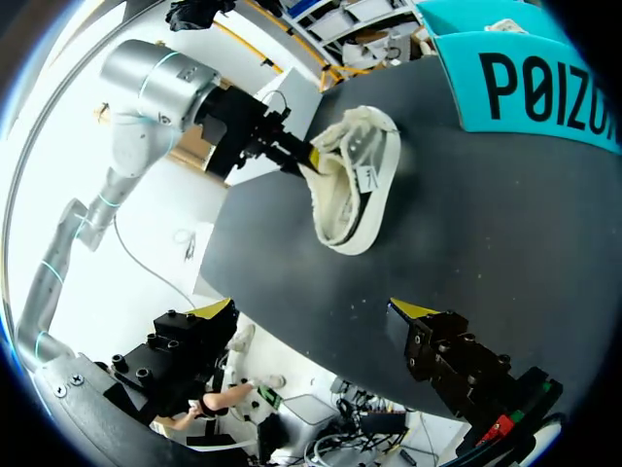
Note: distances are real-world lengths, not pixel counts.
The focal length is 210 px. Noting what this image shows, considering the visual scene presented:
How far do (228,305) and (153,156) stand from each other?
10.55 inches

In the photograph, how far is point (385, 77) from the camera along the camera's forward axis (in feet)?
1.285

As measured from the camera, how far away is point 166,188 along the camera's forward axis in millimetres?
1215

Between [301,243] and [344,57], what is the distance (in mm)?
2516

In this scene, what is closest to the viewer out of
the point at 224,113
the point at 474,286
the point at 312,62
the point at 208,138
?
the point at 474,286

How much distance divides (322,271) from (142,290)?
1.568 meters

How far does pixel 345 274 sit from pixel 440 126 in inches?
11.00

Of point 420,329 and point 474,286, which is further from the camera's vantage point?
point 474,286

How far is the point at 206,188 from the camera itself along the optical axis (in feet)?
4.668

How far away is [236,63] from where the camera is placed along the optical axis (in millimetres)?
1264

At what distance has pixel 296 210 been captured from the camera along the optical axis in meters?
0.409

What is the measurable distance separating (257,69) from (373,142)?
6.148 ft

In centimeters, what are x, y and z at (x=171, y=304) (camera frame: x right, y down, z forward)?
(-110.5, 58.4, 127.7)

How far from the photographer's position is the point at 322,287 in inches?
11.67

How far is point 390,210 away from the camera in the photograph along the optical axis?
0.882 feet

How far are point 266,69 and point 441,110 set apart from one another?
188.0 centimetres

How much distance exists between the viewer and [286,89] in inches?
17.78

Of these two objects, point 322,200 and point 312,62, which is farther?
point 312,62

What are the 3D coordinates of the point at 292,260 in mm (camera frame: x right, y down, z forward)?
(-34, 53, 362)

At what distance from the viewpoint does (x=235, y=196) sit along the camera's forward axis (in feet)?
2.224

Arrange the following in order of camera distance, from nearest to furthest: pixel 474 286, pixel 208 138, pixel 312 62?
pixel 474 286 → pixel 208 138 → pixel 312 62

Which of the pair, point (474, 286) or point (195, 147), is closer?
point (474, 286)

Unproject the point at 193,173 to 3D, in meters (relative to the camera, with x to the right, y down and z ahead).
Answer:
(-0.889, -0.429, 1.338)
